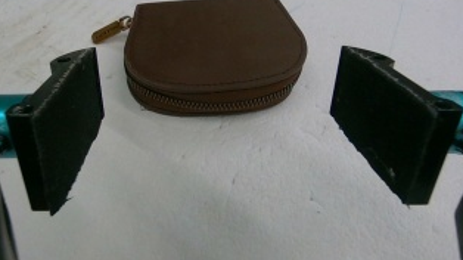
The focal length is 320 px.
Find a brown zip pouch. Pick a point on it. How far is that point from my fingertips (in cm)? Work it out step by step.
Where the fingertips would meet: at (216, 102), depth: about 11.2 cm
Brown zip pouch: at (216, 49), depth: about 18.3 cm
Ahead = object depth - fingertip depth = 18.3 - 11.2 = 7.1 cm
Right of the fingertips: about 0.5 cm
Down from the fingertips: about -2.6 cm
Straight-line distance = sqrt(ahead^2 + right^2 + down^2) = sqrt(7.1^2 + 0.5^2 + (-2.6)^2) = 7.6 cm
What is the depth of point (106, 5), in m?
0.264
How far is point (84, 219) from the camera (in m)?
0.147
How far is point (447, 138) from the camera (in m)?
0.070
